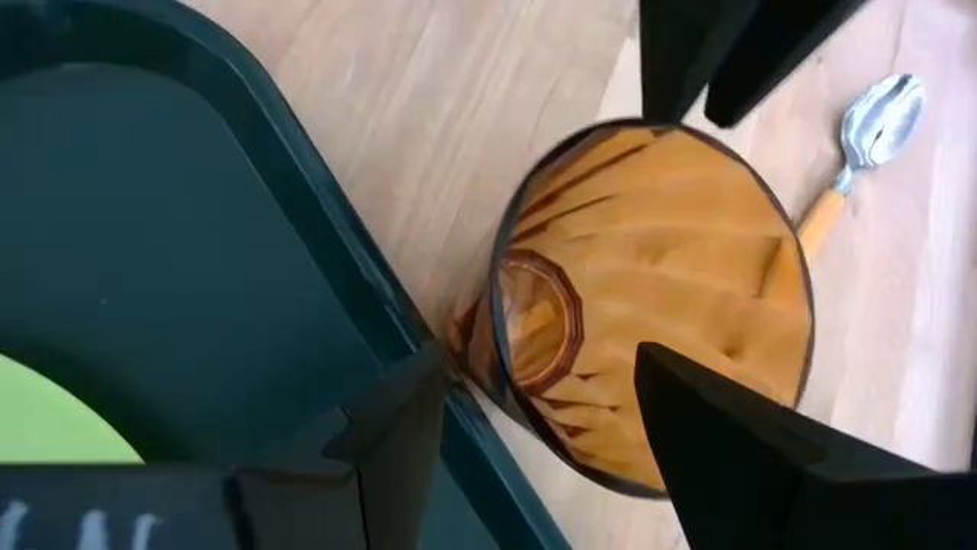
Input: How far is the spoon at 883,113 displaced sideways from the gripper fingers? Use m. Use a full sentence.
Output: The left/right gap between the gripper fingers and the spoon at 883,113 measures 0.217 metres right.
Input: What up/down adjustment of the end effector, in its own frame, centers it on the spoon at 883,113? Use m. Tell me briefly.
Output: Move 0.045 metres up.
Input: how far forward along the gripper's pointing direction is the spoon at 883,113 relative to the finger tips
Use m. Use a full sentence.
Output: Along where the gripper points, the separation between its tips and the spoon at 883,113 is 0.203 metres.
